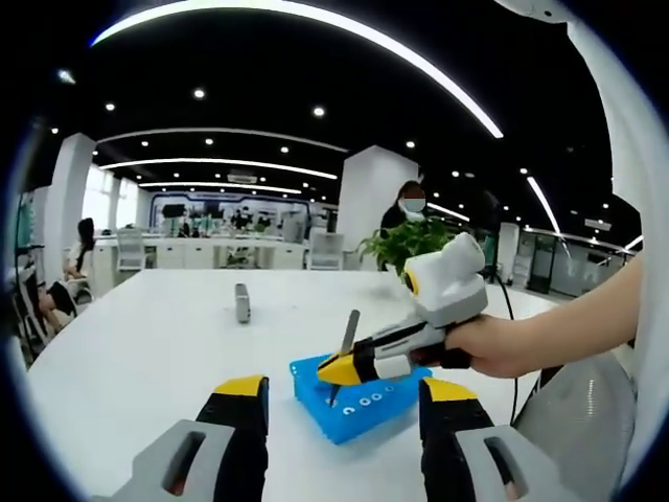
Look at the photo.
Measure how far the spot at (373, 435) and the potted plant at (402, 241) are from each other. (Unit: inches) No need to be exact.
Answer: 26
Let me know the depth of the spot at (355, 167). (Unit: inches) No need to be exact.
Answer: 143
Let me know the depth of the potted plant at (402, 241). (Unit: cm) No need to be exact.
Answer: 78
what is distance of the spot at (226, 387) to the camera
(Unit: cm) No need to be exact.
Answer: 8
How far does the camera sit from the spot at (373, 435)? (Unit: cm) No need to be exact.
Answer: 21
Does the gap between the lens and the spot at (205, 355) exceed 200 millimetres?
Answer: yes
